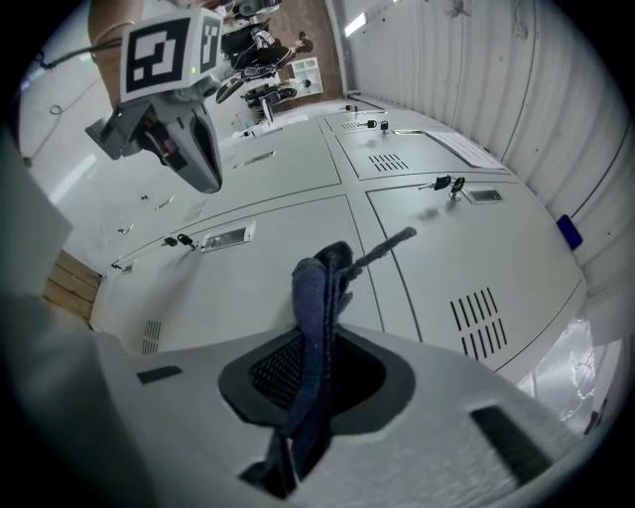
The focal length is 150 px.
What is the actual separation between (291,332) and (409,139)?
47.2cm

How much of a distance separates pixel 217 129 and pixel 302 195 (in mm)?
2755

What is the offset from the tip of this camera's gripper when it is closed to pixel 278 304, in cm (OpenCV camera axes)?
(-3.6, 0.5, 4.3)

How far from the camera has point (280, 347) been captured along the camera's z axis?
0.07 meters

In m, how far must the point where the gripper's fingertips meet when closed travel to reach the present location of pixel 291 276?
0.07

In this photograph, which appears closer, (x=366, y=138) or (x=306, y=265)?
(x=306, y=265)

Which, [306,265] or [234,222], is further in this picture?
[234,222]

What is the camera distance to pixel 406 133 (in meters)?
0.33

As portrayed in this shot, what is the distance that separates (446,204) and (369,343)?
0.731 ft

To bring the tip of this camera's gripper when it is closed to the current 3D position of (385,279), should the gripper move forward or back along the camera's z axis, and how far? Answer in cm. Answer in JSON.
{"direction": "forward", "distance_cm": 3.5}

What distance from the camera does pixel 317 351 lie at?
81 mm

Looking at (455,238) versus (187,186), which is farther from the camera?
(187,186)

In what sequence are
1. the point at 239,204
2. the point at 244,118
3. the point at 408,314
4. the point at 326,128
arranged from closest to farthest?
the point at 408,314
the point at 239,204
the point at 326,128
the point at 244,118

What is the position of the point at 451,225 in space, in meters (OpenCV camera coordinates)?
(0.173, -0.031, 0.156)

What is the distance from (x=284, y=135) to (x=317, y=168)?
0.34 meters

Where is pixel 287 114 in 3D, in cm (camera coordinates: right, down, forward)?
(-83.7, -355.7, 311.2)

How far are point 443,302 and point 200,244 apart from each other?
1.165 feet

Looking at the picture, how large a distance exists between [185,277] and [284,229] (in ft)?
0.61

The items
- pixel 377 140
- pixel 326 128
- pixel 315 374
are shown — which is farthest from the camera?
pixel 326 128

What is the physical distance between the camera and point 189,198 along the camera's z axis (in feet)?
1.17

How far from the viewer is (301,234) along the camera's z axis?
0.631 ft

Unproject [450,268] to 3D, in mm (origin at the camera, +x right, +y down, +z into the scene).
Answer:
(143, 21, 131)

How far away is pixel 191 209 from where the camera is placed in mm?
310

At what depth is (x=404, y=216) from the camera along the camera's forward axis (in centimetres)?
17.7

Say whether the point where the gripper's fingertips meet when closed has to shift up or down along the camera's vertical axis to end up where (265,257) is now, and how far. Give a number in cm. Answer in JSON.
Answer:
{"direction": "up", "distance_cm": 4.3}

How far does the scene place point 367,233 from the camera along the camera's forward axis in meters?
0.17

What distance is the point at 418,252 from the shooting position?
14.9 centimetres
